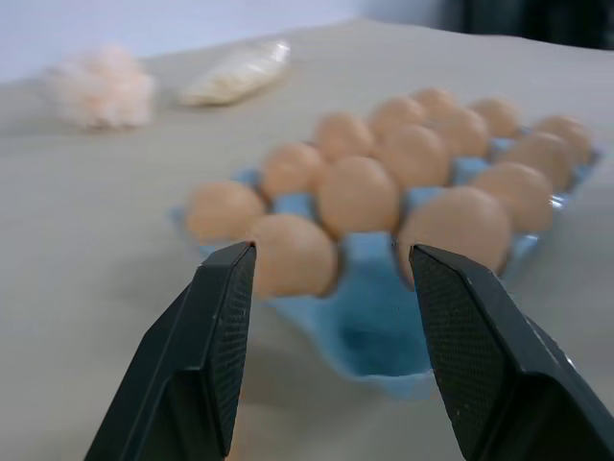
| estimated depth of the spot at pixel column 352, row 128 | 0.230 metres. |
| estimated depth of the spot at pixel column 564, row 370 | 0.060 metres. |
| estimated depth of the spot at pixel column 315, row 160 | 0.199 metres. |
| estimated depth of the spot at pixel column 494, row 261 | 0.151 metres. |
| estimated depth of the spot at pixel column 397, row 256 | 0.161 metres. |
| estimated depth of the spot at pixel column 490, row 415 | 0.064 metres. |
